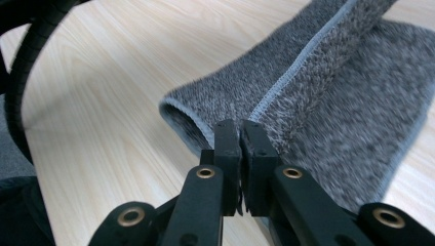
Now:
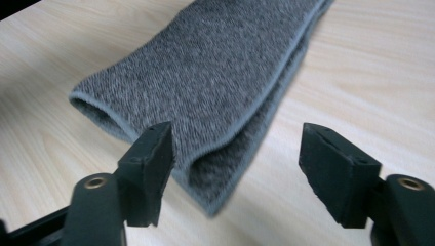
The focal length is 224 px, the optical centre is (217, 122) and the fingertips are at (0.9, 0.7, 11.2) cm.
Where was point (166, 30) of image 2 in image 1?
[256, 46]
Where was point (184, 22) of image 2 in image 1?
[273, 39]
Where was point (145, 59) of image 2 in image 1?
[232, 72]
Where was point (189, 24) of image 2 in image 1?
[279, 42]
